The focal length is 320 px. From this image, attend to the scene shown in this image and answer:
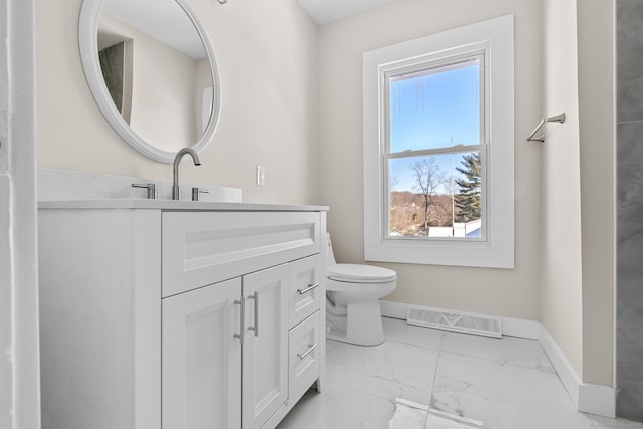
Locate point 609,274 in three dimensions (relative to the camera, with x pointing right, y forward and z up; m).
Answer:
(1.12, 1.26, -0.23)

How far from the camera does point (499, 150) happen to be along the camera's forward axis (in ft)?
6.82

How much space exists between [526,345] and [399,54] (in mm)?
2078

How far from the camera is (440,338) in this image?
2.04 meters

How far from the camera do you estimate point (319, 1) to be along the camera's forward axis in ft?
7.78

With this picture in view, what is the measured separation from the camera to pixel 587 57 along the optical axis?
129 centimetres

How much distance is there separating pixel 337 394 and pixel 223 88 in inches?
61.6

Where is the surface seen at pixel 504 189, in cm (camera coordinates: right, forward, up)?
(117, 206, 16)

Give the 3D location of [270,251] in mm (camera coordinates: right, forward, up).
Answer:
(-166, 1063, -122)

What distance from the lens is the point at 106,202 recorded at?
65 centimetres

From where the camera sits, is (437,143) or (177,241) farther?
(437,143)

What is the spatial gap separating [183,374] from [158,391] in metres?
0.07

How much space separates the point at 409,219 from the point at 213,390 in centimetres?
186

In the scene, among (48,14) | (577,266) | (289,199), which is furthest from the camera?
(289,199)

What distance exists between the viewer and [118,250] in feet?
2.14

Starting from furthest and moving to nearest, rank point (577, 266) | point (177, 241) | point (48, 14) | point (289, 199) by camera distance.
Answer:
point (289, 199)
point (577, 266)
point (48, 14)
point (177, 241)

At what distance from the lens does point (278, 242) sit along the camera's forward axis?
112cm

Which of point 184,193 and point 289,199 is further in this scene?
point 289,199

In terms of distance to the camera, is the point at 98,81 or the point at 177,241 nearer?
the point at 177,241

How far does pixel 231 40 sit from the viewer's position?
5.66ft

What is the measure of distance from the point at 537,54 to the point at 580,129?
0.96m

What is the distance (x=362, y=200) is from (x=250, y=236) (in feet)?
5.32

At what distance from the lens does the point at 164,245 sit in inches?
27.4
